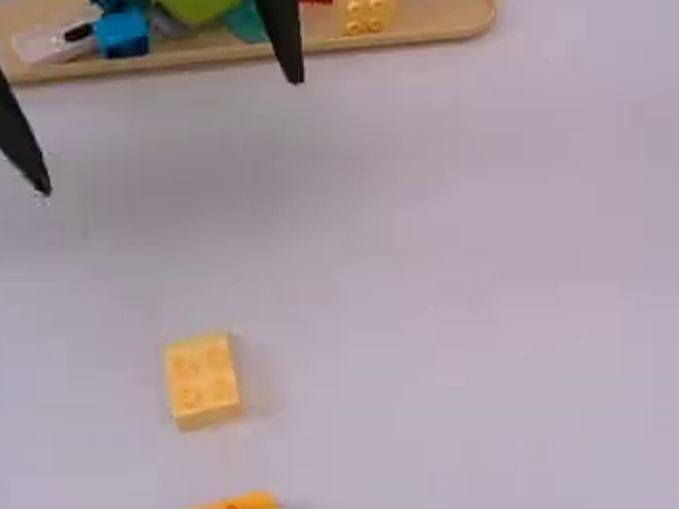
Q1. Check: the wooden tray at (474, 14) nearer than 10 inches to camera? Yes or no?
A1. no

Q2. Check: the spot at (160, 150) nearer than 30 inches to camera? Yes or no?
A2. yes

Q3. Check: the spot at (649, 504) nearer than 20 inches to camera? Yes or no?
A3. yes

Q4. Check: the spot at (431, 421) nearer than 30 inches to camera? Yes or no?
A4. yes

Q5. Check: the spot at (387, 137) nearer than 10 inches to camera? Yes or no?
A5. no

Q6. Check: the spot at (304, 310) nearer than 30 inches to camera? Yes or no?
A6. yes

